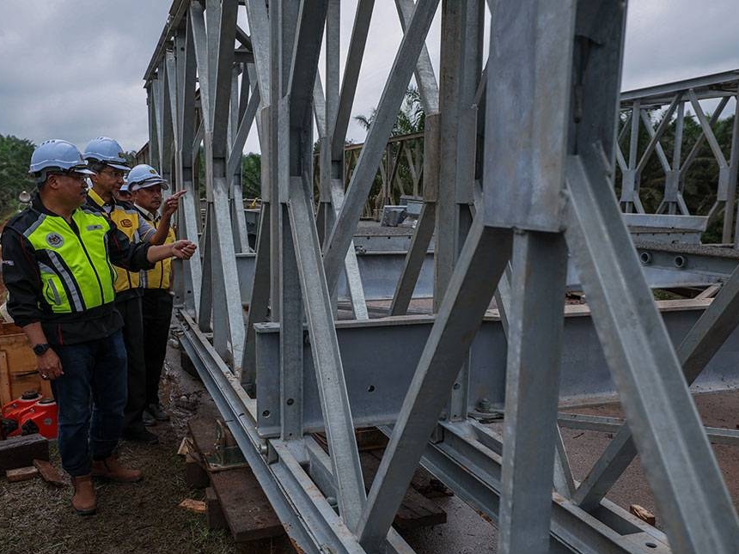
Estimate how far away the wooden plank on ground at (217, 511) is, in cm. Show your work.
Opposite edges: (209, 486), (219, 530)
Actual size ~ 24.0 cm
Size in pixels = sqrt((219 - 209)**2 + (530 - 486)**2) = 45 px
Focal length ~ 660 px
Depth = focal length * actual size / size in pixels = 660 * 24.0 / 45 = 352.0 cm
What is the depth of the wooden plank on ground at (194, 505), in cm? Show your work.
Opposite edges: (179, 503), (207, 509)
Actual size ~ 16.7 cm
Size in pixels = sqrt((207 - 179)**2 + (509 - 503)**2) = 29 px
Depth = focal length * actual size / size in pixels = 660 * 16.7 / 29 = 380.1 cm
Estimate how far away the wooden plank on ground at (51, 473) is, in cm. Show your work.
Opposite edges: (39, 459), (59, 487)
Actual size ~ 21.6 cm
Size in pixels = sqrt((59 - 39)**2 + (487 - 459)**2) = 34 px
Depth = focal length * actual size / size in pixels = 660 * 21.6 / 34 = 419.3 cm
